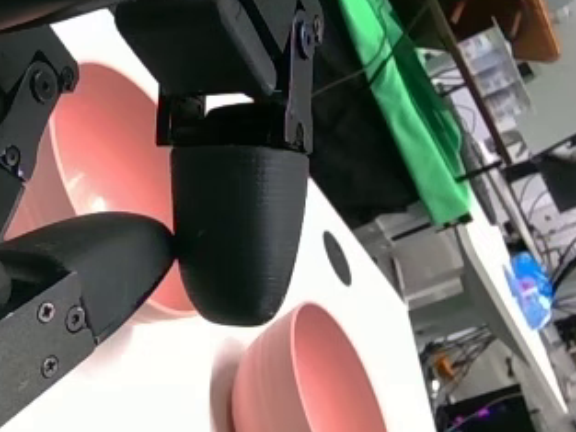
depth at the surface at (438, 113): 1.26 m
depth at the surface at (34, 418): 0.27 m
depth at the surface at (554, 85): 1.55 m
depth at the surface at (23, 267): 0.11 m
depth at the surface at (488, 50): 1.10 m
depth at the surface at (475, 282): 1.40 m
lens-to-surface at (506, 328) distance: 1.42 m
